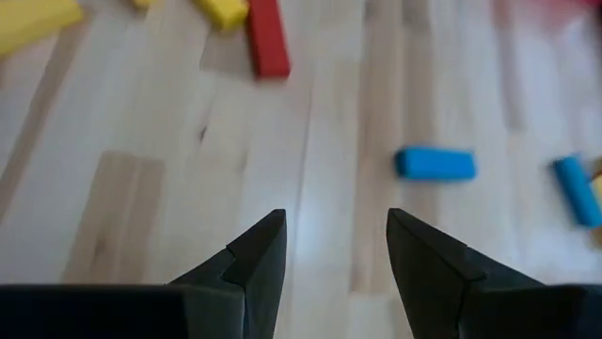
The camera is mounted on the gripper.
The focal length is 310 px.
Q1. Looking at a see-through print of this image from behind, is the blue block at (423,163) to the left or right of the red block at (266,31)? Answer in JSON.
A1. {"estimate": "left"}

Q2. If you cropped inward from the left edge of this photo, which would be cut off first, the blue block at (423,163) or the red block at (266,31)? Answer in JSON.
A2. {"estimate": "the red block"}

